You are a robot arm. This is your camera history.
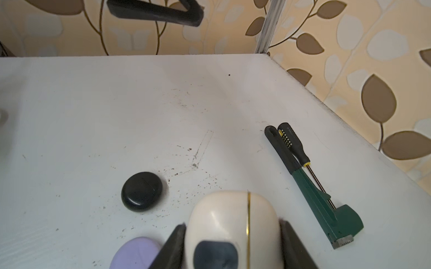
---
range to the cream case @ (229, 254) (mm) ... 73
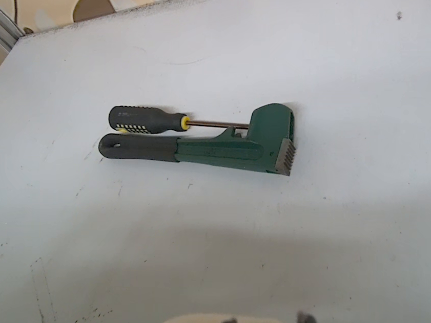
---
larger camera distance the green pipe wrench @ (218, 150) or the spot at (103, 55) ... spot at (103, 55)
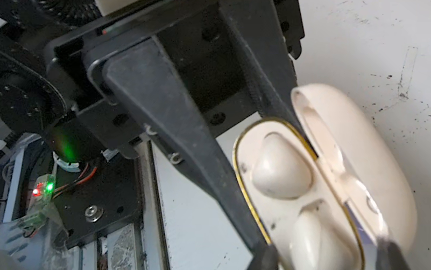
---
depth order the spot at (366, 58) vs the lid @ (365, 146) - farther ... spot at (366, 58)
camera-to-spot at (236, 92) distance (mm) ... 176
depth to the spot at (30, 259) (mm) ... 381
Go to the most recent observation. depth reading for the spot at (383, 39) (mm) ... 420
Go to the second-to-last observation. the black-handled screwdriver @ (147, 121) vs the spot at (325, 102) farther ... black-handled screwdriver @ (147, 121)
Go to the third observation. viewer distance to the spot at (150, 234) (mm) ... 360
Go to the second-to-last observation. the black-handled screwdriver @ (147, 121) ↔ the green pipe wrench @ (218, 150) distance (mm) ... 98
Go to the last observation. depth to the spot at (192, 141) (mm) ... 134
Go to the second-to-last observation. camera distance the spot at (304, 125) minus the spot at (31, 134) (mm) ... -190
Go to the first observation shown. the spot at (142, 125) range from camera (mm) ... 346
